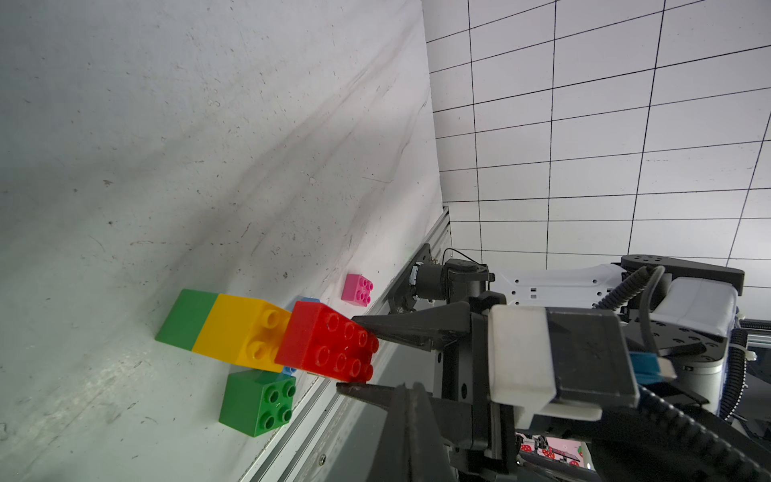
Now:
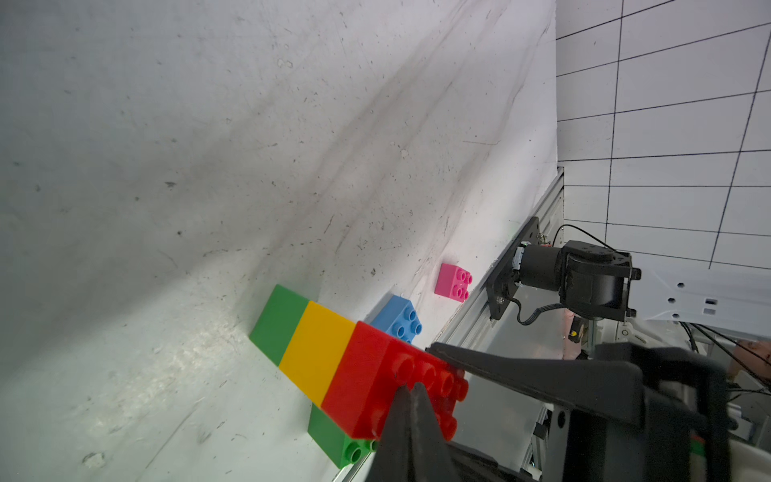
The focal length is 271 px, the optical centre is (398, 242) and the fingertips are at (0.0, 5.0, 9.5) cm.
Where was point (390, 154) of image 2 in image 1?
[300, 180]
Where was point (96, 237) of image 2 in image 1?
[32, 218]
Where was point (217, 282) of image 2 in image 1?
[141, 268]
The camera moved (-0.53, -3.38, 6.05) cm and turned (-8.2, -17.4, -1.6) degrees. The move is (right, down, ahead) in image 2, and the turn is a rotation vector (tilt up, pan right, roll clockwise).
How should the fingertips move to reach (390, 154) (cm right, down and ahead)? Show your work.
In image 1: (300, 180)
Lens distortion: small, but non-square pixels can throw off triangulation
Depth ≈ 21.6 cm
Right of the camera ≈ -0.6 cm
Down from the camera ≈ -6.6 cm
From the fingertips = (right, down, depth) − fingertips = (-0.6, -6.6, 21.6) − (0.0, 5.0, 9.5) = (-0.6, -11.6, 12.1) cm
Between the fingers? no
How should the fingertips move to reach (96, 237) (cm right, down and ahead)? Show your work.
In image 1: (32, 218)
Lens distortion: small
Corrected for the turn = (32, 218) rotated by (8.2, 17.4, 1.6) degrees = (197, 183)
Shift in x = 197 − 96 = 101 px
Pixels from centre = 197 − 398 = -201 px
Depth = (focal length × move right − pixels from centre × move ahead) ÷ shift = (271 × (-0.53) − (-201) × 6.05) ÷ 101 = (-143.63 − (-1216.05)) ÷ 101 = 1072.42 ÷ 101 = 10.6 cm
Right of the camera = (x − centre x) × depth ÷ focal length = (96 − 398) × 10.6 ÷ 271 = -11.8 cm
Down from the camera = (y − centre y) × depth ÷ focal length = (237 − 242) × 10.6 ÷ 271 = -0.2 cm
From the fingertips = (right, down, depth) − fingertips = (-11.8, -0.2, 10.6) − (0.0, 5.0, 9.5) = (-11.8, -5.2, 1.1) cm
Between the fingers? no
